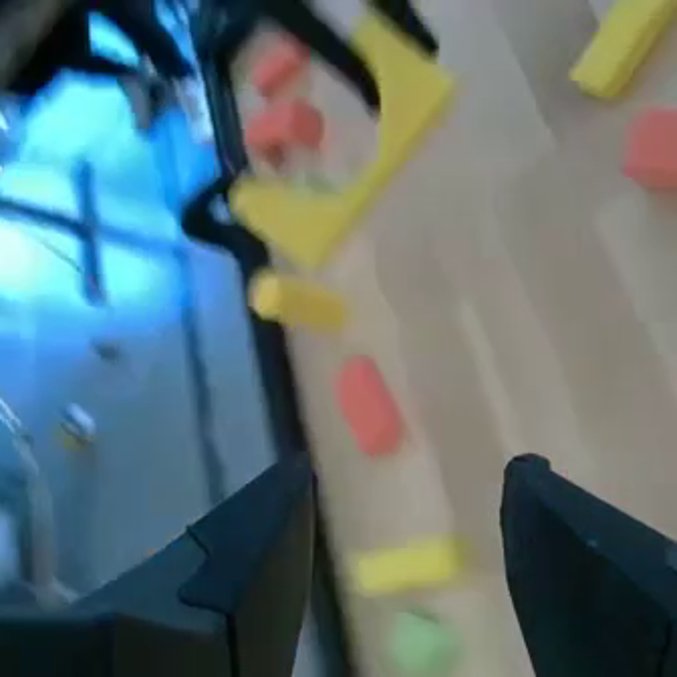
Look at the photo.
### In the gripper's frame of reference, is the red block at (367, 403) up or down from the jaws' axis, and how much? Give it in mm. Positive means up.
-109

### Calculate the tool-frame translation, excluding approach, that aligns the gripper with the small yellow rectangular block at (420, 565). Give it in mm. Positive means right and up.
[30, -178]

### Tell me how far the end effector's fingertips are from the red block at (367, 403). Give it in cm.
31.1

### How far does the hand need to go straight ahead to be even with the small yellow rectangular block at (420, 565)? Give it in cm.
21.9

